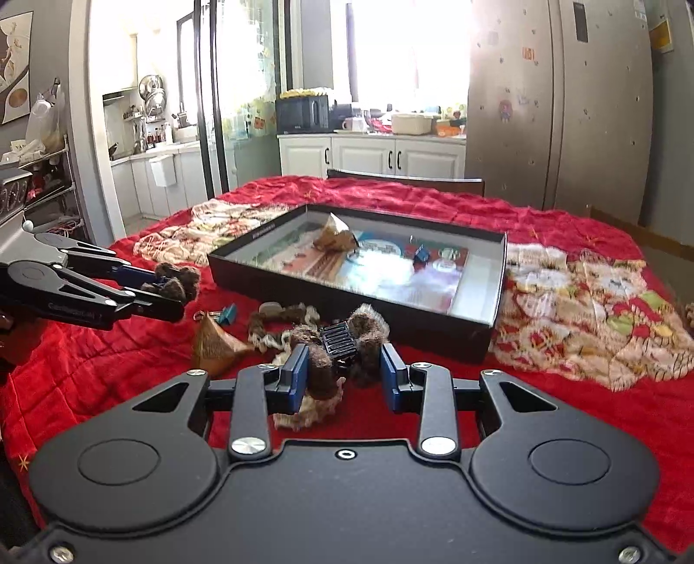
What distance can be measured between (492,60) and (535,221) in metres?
1.01

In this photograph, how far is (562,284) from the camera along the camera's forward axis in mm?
338

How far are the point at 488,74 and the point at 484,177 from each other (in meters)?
0.48

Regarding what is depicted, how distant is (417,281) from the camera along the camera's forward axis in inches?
13.91

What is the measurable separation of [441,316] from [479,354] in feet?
0.15

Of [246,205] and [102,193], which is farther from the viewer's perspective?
[102,193]

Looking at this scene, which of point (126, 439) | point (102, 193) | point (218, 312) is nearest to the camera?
point (126, 439)

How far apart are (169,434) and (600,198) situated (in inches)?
62.26

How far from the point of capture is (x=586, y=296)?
0.32 m

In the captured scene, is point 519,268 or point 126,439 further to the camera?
point 519,268

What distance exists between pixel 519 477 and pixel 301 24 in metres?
2.85

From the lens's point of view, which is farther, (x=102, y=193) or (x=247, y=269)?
(x=102, y=193)

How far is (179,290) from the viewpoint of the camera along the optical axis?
0.23 meters

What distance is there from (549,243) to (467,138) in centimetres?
103.7

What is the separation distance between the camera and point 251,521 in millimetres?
37

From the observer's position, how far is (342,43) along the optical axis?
6.635 ft

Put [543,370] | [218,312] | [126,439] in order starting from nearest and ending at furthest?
[126,439]
[543,370]
[218,312]

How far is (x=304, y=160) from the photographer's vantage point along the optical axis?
214.7 cm

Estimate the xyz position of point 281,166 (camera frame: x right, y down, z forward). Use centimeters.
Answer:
(-46.8, -79.1, 227.7)

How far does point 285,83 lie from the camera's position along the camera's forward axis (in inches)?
86.97

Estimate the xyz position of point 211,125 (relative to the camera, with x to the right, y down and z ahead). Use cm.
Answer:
(-84.5, -93.1, 176.6)

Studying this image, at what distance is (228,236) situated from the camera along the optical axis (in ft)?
1.67

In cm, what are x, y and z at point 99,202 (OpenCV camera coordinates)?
(-116.6, -33.5, 118.7)
